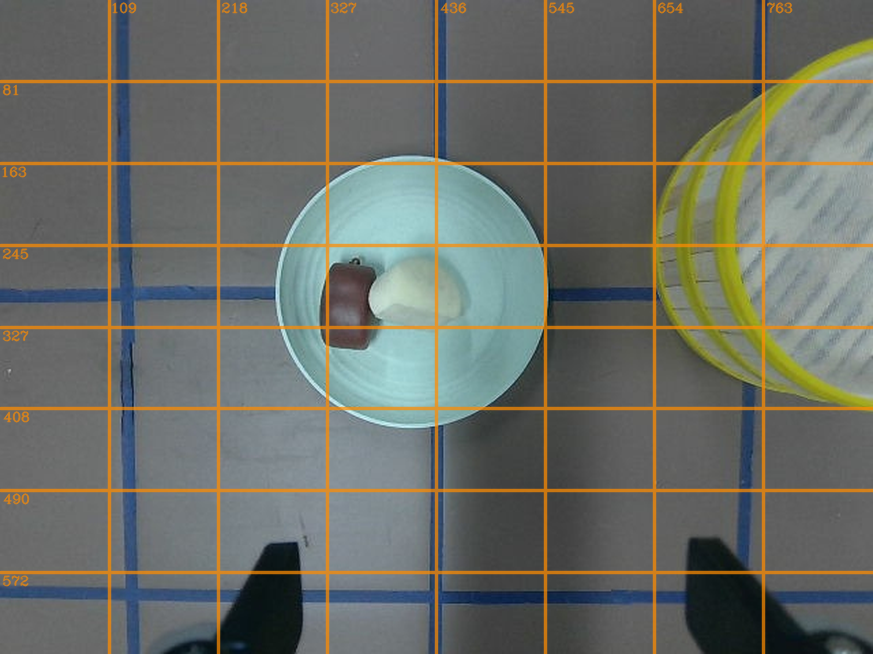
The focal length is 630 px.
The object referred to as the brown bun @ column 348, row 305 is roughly 0.06 m long.
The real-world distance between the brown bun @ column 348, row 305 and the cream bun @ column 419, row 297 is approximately 0.05 m.
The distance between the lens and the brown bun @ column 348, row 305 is 0.45 m.
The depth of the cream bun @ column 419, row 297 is 0.43 m.
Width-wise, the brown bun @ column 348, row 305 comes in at 0.03 m.
